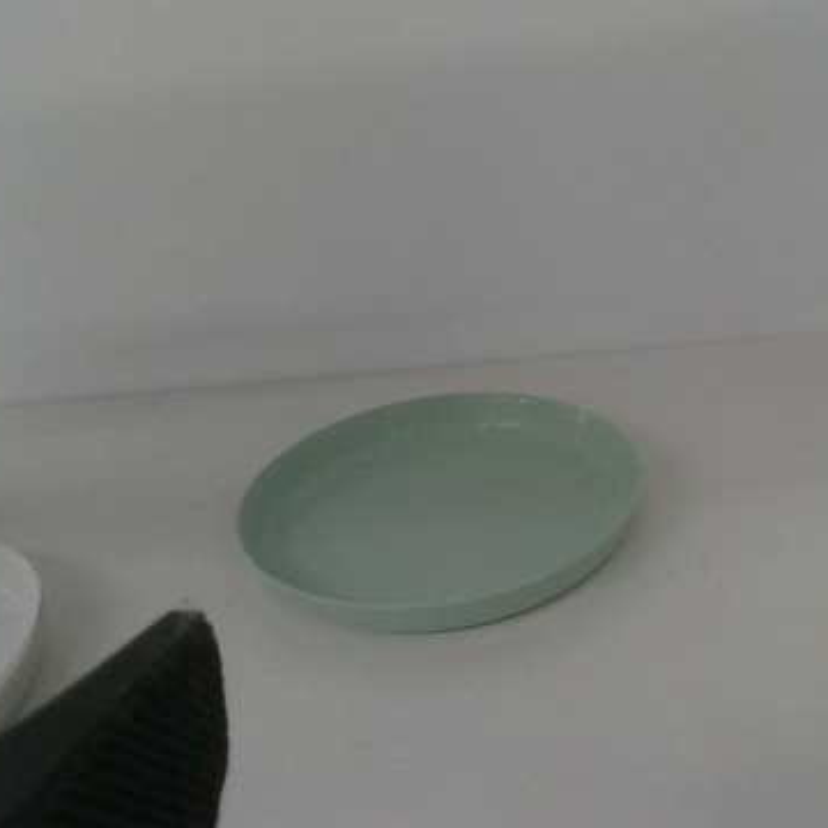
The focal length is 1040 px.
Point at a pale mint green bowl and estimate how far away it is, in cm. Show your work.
Pixel: (445, 507)
Endpoints: (243, 541), (639, 484)
Apparent size = sqrt((639 - 243)^2 + (541 - 484)^2) = 400 px
True size: about 17.9 cm
Distance from the camera = focal length * true size / apparent size = 1040 * 17.9 / 400 = 46.5 cm
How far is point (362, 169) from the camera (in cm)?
58.9
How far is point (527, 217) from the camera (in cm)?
59.9
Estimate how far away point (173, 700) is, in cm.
10.2
